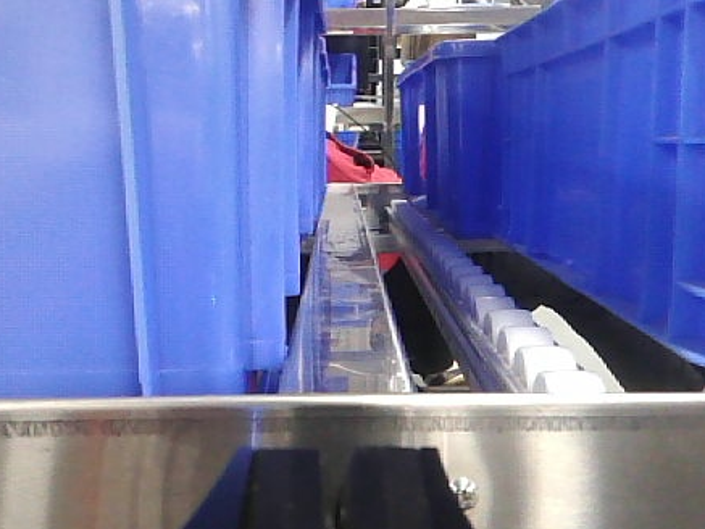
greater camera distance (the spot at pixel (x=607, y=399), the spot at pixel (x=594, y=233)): the spot at pixel (x=594, y=233)
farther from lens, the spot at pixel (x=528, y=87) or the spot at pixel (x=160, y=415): the spot at pixel (x=528, y=87)
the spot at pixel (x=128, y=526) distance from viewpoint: 0.21 metres
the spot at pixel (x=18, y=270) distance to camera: 0.23 metres
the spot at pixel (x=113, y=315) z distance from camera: 0.23 metres
